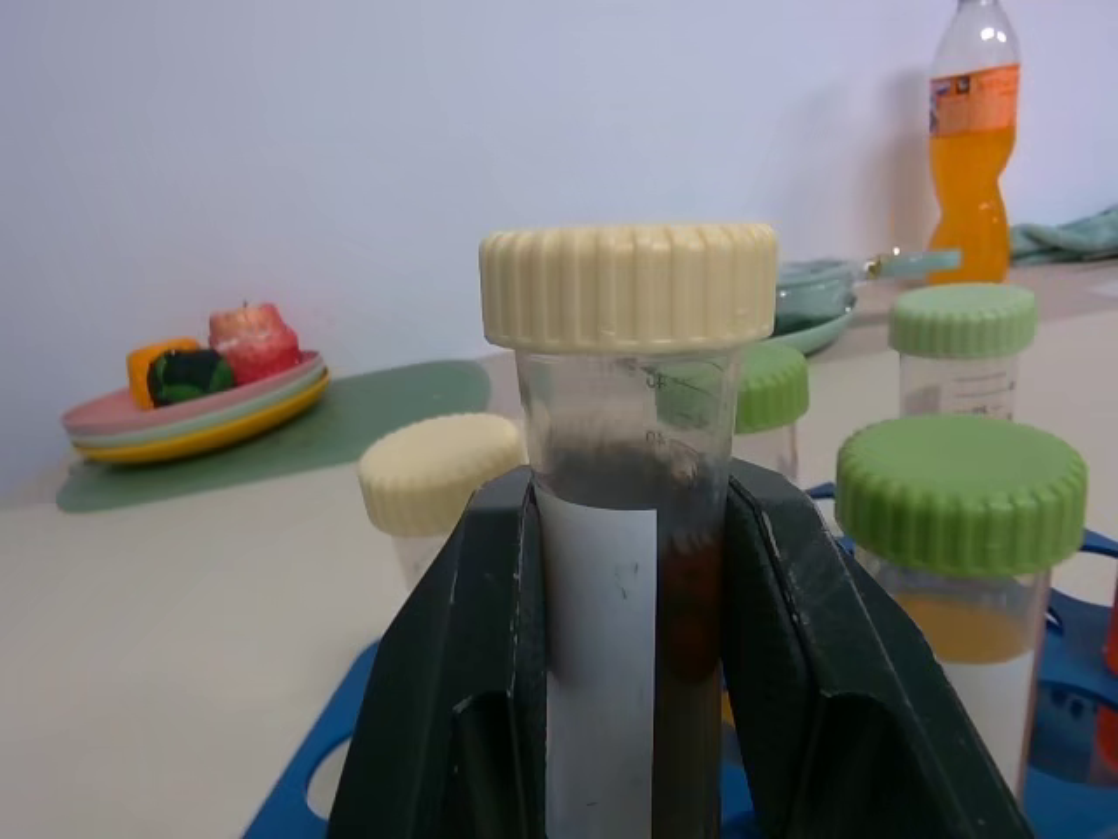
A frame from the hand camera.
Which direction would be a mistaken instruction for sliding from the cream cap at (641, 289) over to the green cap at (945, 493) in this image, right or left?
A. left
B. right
A
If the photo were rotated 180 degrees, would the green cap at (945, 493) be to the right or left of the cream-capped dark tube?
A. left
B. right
A
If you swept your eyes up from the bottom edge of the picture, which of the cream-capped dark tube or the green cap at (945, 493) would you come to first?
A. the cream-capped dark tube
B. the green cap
B
